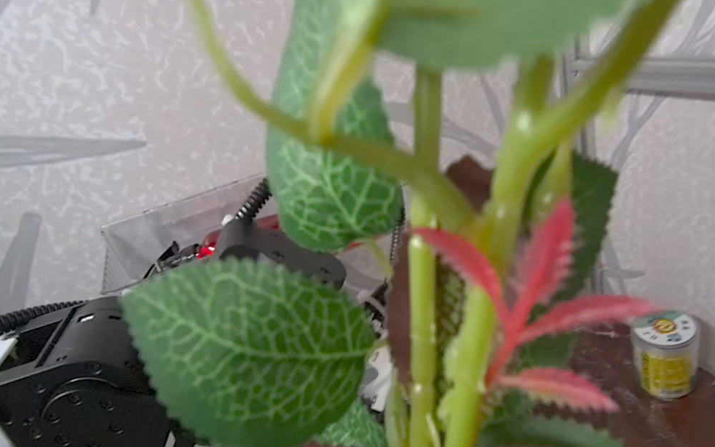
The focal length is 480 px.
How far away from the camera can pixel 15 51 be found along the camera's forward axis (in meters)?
0.533

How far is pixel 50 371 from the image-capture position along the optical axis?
23.9 cm

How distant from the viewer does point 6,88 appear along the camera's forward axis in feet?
1.766

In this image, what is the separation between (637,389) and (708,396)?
0.293 feet

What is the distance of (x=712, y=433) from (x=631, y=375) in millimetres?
135

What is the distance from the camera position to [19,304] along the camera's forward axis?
1.928 feet

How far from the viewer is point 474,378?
6.8 cm

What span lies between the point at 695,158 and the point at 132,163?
2.214 ft

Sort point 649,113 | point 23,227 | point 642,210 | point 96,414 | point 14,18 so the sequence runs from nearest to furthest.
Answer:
point 96,414 < point 14,18 < point 23,227 < point 649,113 < point 642,210

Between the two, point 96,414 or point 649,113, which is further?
point 649,113

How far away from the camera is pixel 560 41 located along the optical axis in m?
0.050

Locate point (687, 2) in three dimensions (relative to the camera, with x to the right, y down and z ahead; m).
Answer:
(0.376, -0.232, 0.532)

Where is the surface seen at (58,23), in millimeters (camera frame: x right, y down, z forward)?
(-283, -176, 537)

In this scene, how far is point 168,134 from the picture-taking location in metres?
0.590

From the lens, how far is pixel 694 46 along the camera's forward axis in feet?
1.767

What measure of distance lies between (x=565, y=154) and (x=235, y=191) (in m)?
0.585

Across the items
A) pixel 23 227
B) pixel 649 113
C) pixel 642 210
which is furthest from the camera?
pixel 642 210

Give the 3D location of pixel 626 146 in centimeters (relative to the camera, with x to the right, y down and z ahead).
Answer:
(39.5, -10.3, 67.6)

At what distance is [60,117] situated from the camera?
1.826ft

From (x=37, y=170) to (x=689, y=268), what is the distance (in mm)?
811

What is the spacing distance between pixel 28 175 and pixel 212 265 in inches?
22.75

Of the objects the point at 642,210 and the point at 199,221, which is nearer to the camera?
the point at 199,221
